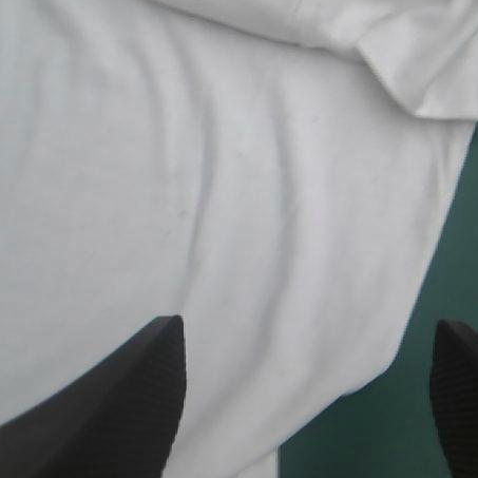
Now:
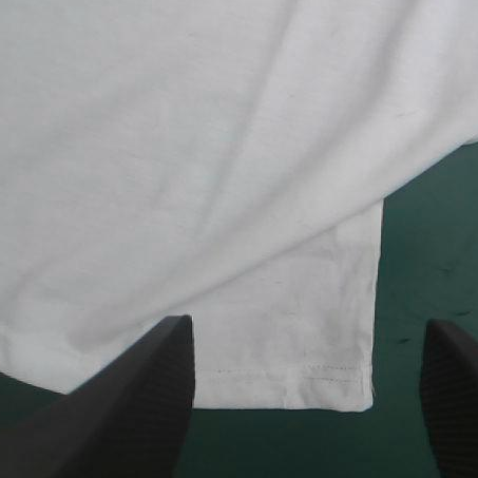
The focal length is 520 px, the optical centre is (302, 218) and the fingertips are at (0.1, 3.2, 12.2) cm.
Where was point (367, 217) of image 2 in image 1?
[263, 467]
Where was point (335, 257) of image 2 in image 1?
out of view
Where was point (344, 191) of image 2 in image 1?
[241, 442]
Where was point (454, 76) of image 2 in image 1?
[324, 338]
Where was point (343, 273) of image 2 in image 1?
out of view
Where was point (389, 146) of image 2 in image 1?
[277, 400]
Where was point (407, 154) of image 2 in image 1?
[292, 408]
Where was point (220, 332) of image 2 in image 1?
out of view
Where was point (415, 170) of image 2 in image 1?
[299, 423]
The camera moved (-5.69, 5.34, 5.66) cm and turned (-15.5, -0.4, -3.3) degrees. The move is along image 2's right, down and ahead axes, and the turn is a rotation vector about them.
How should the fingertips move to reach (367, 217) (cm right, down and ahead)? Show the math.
In image 1: (263, 467)
Lens distortion: small
With the camera's turn undone = (263, 467) rotated by (15.5, 0.4, 3.3) degrees = (261, 308)
Parallax in x = 261 - 367 = -106 px
Pixels from centre = 261 - 302 = -41 px
Depth = (focal length · move right - pixels from centre · move ahead) / parallax = (520 · (-5.69) - (-41) · 5.66) / (-106) = (-2958.8 - (-232.06)) / (-106) = -2726.74 / (-106) = 25.7 cm
Right of the camera = (x - centre x) · depth / focal length = (367 - 302) · 25.7 / 520 = 3.2 cm
Down from the camera = (y - centre y) · depth / focal length = (217 - 218) · 25.7 / 520 = 0.0 cm
Offset = (right, down, depth) - fingertips = (3.2, 0.0, 25.7) - (0.1, 3.2, 12.2) = (3.1, -3.2, 13.5) cm
Would closing now pinch that exact spot? no
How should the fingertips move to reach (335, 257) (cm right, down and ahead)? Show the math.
In image 1: out of view, so can't triangulate
Estimated depth ≈ 25.1 cm
Right of the camera = (x - centre x) · depth / focal length = (335 - 302) · 25.1 / 520 = 1.6 cm
Down from the camera = (y - centre y) · depth / focal length = (257 - 218) · 25.1 / 520 = 1.9 cm
Offset = (right, down, depth) - fingertips = (1.6, 1.9, 25.1) - (0.1, 3.2, 12.2) = (1.5, -1.3, 12.9) cm
Would closing now pinch that exact spot? no
